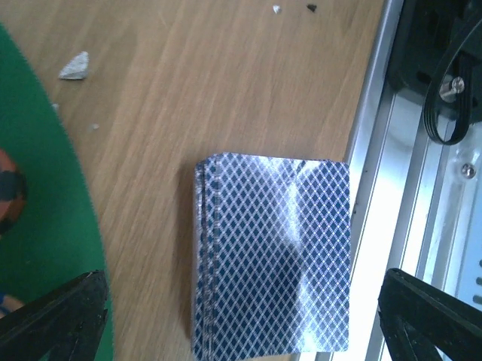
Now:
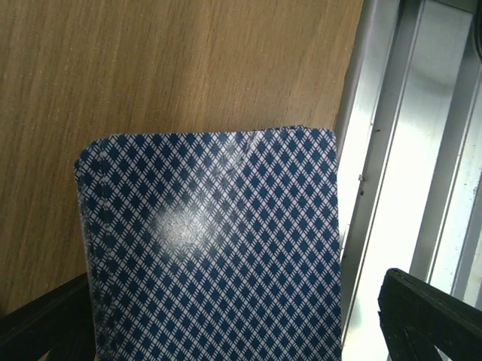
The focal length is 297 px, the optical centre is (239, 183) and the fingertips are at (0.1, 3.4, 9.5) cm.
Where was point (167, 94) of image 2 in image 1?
[241, 132]
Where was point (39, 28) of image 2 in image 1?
[168, 83]
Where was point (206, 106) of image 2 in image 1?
[264, 143]
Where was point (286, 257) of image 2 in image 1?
[322, 250]
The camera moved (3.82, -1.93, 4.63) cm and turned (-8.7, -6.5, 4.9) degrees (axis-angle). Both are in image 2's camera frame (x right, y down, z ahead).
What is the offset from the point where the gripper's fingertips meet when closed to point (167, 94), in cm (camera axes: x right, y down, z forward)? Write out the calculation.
In image 1: (241, 132)
Lens distortion: small
With the camera's turn undone = (241, 132) rotated by (8.7, 6.5, -4.9) degrees = (269, 82)
Disparity in x = 269 − 167 = 102 px
Pixels from centre = 269 − 239 = 30 px
Depth = (focal length × move right − pixels from centre × move ahead) ÷ disparity = (297 × 3.82 − 30 × 4.63) ÷ 102 = (1134.54 − 138.9) ÷ 102 = 995.64 ÷ 102 = 9.8 cm
Right of the camera = (x − centre x) × depth ÷ focal length = (167 − 239) × 9.8 ÷ 297 = -2.4 cm
Down from the camera = (y − centre y) × depth ÷ focal length = (94 − 183) × 9.8 ÷ 297 = -2.9 cm
From the fingertips = (right, down, depth) − fingertips = (-2.4, -2.9, 9.8) − (0.1, 3.4, 9.5) = (-2.5, -6.3, 0.3) cm
Between the fingers? no
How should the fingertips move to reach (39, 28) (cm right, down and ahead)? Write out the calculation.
In image 1: (168, 83)
Lens distortion: small
With the camera's turn undone = (168, 83) rotated by (8.7, 6.5, -4.9) degrees = (189, 38)
Disparity in x = 189 − 39 = 150 px
Pixels from centre = 189 − 239 = -50 px
Depth = (focal length × move right − pixels from centre × move ahead) ÷ disparity = (297 × 3.82 − (-50) × 4.63) ÷ 150 = (1134.54 − (-231.5)) ÷ 150 = 1366.04 ÷ 150 = 9.1 cm
Right of the camera = (x − centre x) × depth ÷ focal length = (39 − 239) × 9.1 ÷ 297 = -6.1 cm
Down from the camera = (y − centre y) × depth ÷ focal length = (28 − 183) × 9.1 ÷ 297 = -4.7 cm
From the fingertips = (right, down, depth) − fingertips = (-6.1, -4.7, 9.1) − (0.1, 3.4, 9.5) = (-6.2, -8.1, -0.4) cm
Between the fingers? no
